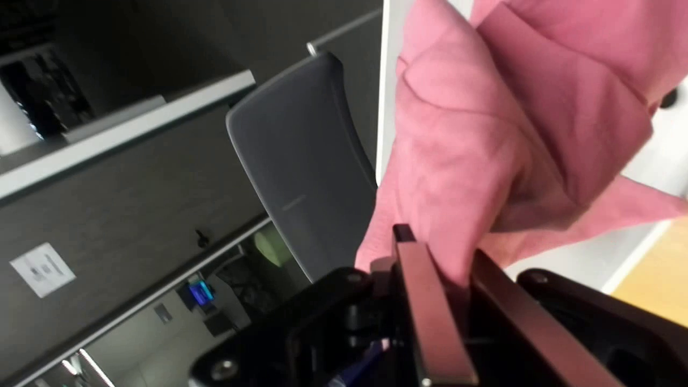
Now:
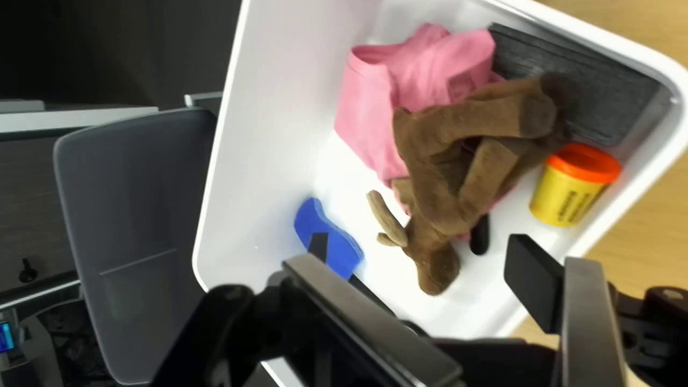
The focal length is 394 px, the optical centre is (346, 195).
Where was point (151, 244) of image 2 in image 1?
[315, 183]
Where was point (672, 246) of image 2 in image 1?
out of view
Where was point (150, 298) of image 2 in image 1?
[326, 227]
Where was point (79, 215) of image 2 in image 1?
[259, 172]
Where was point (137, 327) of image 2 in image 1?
[323, 252]
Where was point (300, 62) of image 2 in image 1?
out of view
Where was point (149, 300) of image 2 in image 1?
[326, 229]
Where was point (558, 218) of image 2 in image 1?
out of view
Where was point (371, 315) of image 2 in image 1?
on the gripper
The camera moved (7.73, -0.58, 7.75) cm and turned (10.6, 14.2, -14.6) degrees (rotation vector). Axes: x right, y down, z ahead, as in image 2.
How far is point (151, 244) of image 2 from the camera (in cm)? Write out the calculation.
In image 1: (315, 183)
Lens distortion: small
Corrected for the turn = (315, 183) rotated by (-10.6, -14.2, 14.6) degrees = (207, 236)
Shift in x = 207 - 151 = 56 px
Pixels from centre = 207 - 346 = -139 px
Depth = (focal length · move right - pixels from centre · move ahead) / shift = (394 · 7.73 - (-139) · 7.75) / 56 = (3045.62 - (-1077.25)) / 56 = 4122.87 / 56 = 73.6 cm
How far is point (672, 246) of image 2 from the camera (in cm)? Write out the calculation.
In image 1: out of view, so can't triangulate
Depth by eye ≈ 29.6 cm
